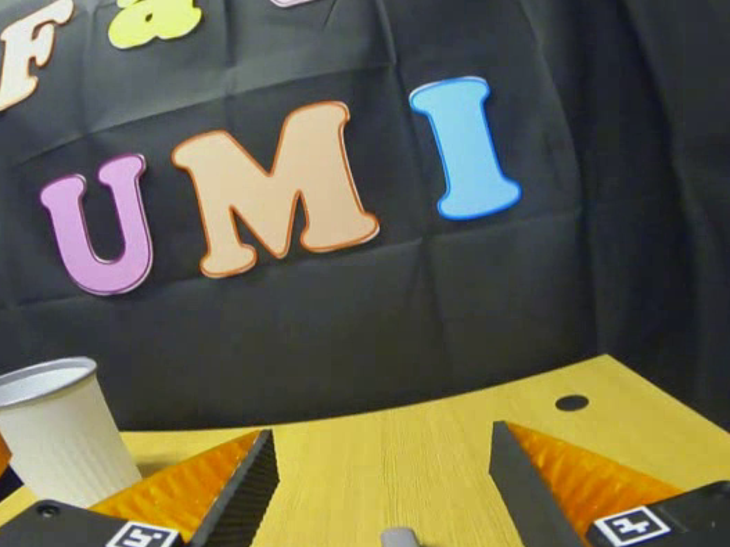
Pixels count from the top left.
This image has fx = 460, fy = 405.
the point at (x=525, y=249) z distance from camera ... 0.68 metres.
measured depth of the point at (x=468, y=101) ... 0.63 metres.
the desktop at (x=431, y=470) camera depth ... 0.47 metres.
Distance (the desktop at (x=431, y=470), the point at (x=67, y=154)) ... 0.78 metres.
